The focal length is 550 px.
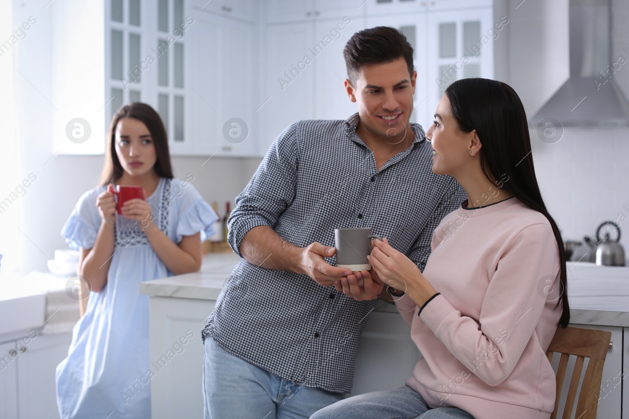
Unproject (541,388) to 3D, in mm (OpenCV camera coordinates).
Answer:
(427, 337, 1029)

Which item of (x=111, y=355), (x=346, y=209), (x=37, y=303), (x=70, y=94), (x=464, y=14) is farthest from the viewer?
(x=464, y=14)

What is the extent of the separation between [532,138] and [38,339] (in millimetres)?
2963

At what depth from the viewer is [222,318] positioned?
1358 mm

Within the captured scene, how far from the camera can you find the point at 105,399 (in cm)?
181

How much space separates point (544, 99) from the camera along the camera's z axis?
10.1ft

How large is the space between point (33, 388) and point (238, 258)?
1373 mm

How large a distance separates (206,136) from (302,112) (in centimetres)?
66

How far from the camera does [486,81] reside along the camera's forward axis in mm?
1101

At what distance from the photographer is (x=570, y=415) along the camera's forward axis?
3.52 feet

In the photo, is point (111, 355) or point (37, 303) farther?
point (37, 303)

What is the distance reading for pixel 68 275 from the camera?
8.66 ft

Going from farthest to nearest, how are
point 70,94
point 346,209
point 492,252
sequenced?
point 70,94 → point 346,209 → point 492,252

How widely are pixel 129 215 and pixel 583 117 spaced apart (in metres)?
2.46

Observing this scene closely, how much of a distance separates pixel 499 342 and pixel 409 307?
28 cm

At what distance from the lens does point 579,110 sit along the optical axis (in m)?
3.02

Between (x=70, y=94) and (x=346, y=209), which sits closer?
(x=346, y=209)

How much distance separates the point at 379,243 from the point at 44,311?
5.72 feet

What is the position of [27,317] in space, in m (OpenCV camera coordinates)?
(-1.15, 0.43, 2.19)

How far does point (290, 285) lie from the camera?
1329 millimetres

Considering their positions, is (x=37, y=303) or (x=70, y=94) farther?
(x=70, y=94)

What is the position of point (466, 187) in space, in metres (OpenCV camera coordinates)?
(0.32, -0.05, 1.16)

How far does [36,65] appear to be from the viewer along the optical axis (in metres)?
2.70
